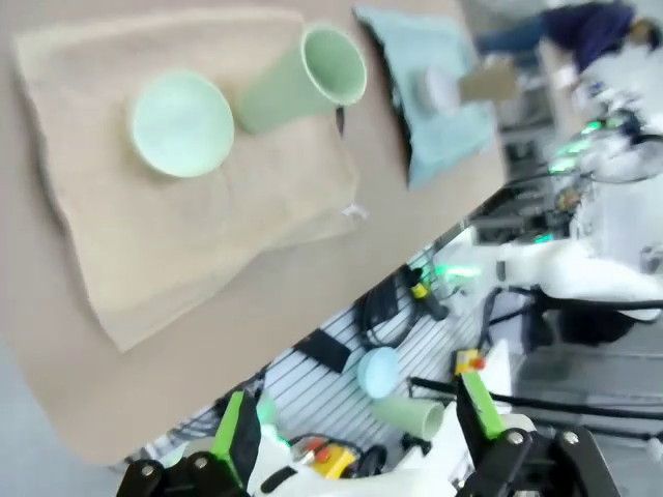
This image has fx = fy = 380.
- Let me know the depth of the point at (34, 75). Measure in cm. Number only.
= 27.4
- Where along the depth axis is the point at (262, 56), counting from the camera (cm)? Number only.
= 49.5
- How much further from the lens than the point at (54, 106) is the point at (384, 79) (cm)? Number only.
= 42.1
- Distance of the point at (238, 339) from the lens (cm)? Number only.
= 50.6
